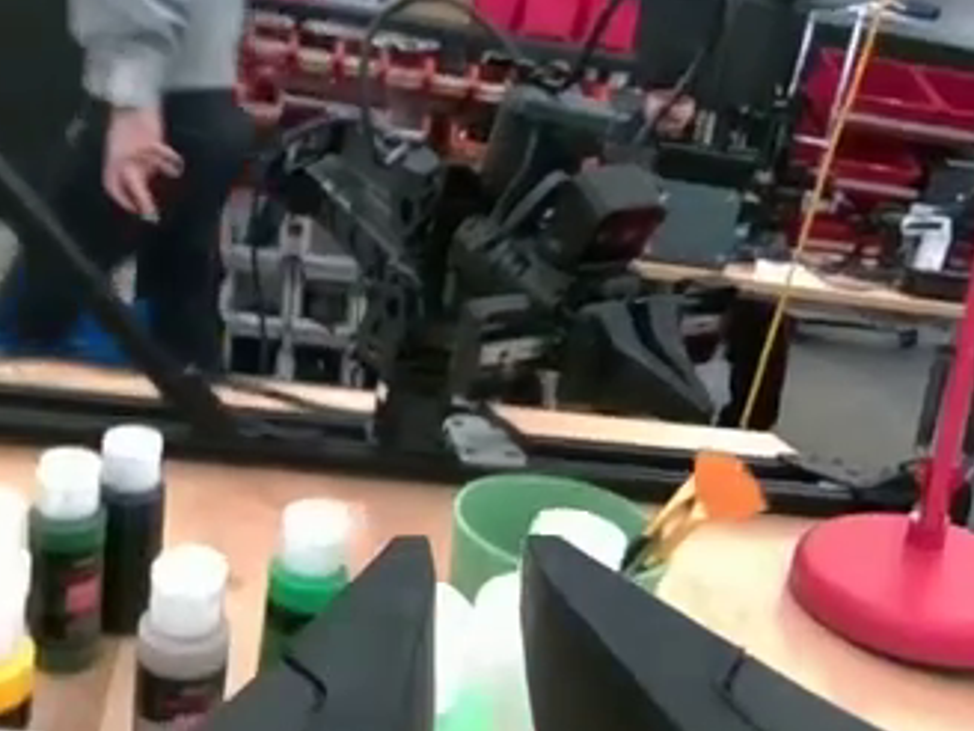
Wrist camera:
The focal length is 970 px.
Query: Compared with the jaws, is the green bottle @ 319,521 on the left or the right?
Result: left
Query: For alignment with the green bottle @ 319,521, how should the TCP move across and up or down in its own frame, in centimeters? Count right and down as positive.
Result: -3.6, 12.7
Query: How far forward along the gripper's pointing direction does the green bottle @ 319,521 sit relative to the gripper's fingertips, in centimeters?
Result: 26.0
